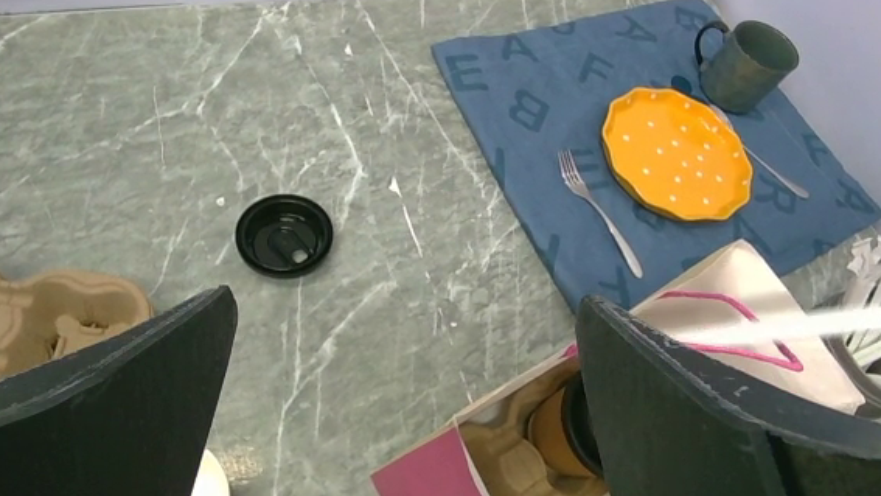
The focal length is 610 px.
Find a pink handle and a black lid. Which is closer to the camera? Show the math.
Pink handle: at (791, 361), depth: about 34.3 cm
Black lid: at (283, 237), depth: about 58.6 cm
Compare the depths: 34.3 < 58.6
Closer to the camera: pink handle
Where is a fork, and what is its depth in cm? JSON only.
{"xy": [571, 173], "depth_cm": 70.0}
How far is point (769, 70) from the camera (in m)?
0.747
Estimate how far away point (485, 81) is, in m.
0.741
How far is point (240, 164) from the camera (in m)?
0.623
